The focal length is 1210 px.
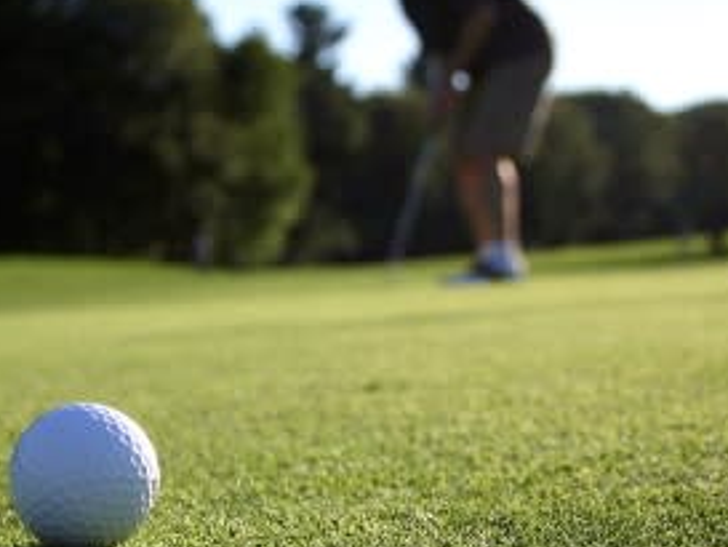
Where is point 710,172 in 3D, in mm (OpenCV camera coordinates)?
(20269, -5827, 75082)

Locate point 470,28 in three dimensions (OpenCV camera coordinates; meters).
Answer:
(0.77, -1.81, 9.36)

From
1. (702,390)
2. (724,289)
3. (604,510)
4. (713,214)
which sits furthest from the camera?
(713,214)

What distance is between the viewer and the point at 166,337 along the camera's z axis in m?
7.64

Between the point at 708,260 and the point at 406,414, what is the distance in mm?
21998

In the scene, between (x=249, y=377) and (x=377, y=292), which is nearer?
(x=249, y=377)

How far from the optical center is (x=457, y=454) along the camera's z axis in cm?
301

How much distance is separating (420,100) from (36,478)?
70.1m

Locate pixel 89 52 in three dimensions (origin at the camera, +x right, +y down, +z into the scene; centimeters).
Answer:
(-924, -742, 4082)

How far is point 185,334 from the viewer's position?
7.80m

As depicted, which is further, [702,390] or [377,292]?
[377,292]

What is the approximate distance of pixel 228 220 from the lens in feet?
151

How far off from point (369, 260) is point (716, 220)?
33631 millimetres

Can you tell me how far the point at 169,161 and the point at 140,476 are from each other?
4039 centimetres

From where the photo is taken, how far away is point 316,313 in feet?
31.3

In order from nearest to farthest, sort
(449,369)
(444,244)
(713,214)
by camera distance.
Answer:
(449,369)
(713,214)
(444,244)

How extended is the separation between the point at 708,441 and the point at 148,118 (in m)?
39.9

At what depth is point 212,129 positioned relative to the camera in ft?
142

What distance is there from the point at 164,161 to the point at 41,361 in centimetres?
3639

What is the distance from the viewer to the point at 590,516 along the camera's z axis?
2.30 meters

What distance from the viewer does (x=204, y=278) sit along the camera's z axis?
2151cm

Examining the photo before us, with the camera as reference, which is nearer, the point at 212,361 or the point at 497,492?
the point at 497,492

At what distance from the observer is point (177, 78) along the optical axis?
42376 millimetres
